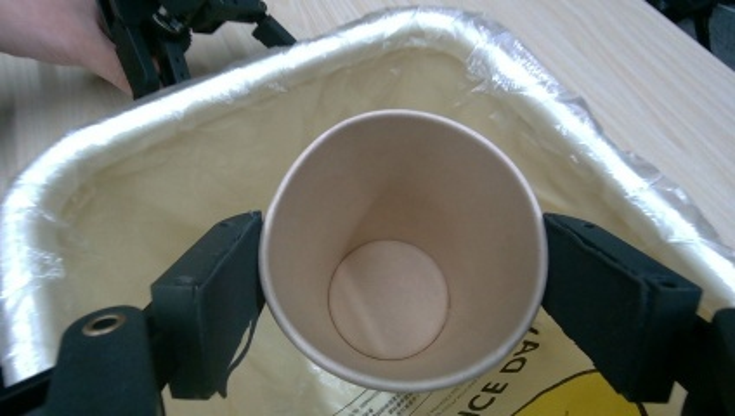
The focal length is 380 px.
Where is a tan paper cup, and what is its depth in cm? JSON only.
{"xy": [404, 241], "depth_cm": 17.1}
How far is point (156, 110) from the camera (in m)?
0.114
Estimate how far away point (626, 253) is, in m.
0.074
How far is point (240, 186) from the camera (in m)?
0.159
